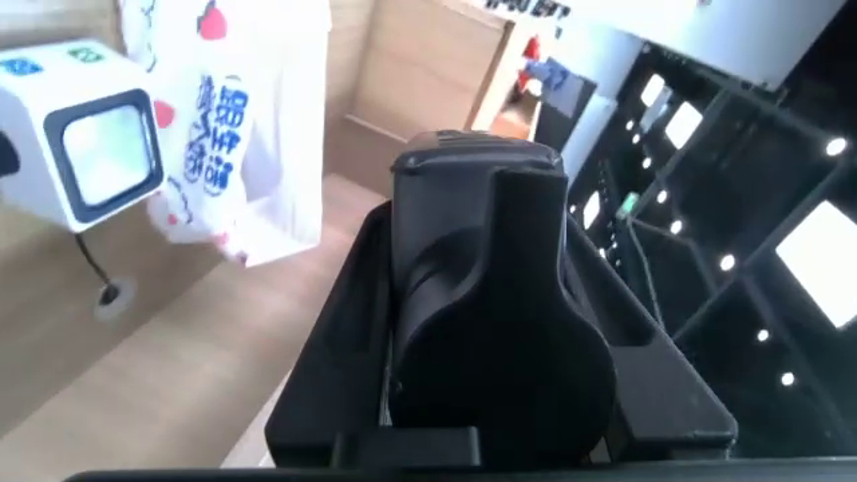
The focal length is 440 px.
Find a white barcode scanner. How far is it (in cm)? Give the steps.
Pixel: (81, 141)
Endpoints: (82, 40), (82, 232)
Size in pixels = 232 - 40 = 192 px
Real size: about 13.6 cm
Depth = focal length * real size / size in pixels = 440 * 13.6 / 192 = 31.2 cm
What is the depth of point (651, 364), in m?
0.075
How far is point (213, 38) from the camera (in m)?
0.349
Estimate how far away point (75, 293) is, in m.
0.431
